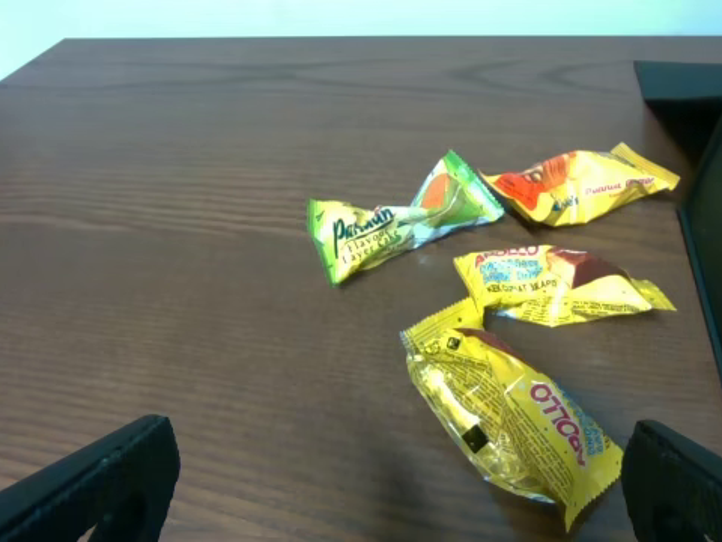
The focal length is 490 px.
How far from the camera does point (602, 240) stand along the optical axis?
306 millimetres

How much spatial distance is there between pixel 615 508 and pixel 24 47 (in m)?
0.86

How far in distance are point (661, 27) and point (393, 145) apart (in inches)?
14.74

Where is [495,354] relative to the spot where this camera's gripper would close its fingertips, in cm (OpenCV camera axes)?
(5.5, 0.4, 12.3)

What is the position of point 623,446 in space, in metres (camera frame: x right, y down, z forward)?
(0.121, 0.081, 0.215)

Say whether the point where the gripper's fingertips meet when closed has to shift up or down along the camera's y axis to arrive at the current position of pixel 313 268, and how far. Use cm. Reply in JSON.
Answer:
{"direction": "up", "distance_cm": 3.5}

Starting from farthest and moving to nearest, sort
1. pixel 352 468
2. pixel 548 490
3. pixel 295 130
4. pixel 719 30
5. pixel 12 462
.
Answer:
pixel 719 30, pixel 295 130, pixel 12 462, pixel 352 468, pixel 548 490

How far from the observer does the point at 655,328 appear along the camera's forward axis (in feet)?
0.84

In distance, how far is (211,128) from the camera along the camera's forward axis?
46.0 centimetres

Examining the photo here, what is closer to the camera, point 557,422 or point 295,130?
point 557,422

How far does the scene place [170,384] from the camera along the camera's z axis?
0.27 m

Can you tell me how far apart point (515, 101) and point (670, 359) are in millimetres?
281

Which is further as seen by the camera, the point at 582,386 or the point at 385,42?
the point at 385,42

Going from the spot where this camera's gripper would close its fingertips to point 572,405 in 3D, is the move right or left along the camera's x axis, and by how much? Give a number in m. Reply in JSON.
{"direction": "right", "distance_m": 0.086}

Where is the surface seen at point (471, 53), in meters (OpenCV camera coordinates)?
(0.119, -0.234, 0.517)

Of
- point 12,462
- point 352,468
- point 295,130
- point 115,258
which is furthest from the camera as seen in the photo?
point 295,130

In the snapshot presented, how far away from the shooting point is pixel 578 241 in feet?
1.01

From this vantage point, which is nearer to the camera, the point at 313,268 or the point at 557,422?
the point at 557,422

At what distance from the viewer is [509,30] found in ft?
1.84

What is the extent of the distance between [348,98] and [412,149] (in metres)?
0.11

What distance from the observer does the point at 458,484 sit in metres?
0.21

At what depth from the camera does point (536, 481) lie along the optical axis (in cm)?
19.6

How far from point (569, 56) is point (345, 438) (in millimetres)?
456

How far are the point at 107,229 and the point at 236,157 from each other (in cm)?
11.5

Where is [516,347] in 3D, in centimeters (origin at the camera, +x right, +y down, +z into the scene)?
(8.4, 4.1, 25.8)

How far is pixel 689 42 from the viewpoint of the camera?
19.12 inches

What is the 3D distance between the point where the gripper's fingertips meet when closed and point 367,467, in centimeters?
14.2
